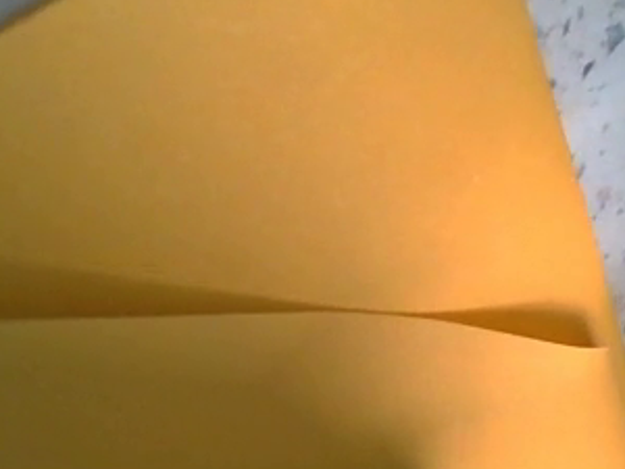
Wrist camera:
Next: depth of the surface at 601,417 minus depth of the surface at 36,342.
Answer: 4.0cm more distance.
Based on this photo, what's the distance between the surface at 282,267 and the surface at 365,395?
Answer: Approximately 1.7cm.
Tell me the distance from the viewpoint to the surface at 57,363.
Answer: About 6.1cm.
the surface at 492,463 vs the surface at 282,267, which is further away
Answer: It would be the surface at 492,463.
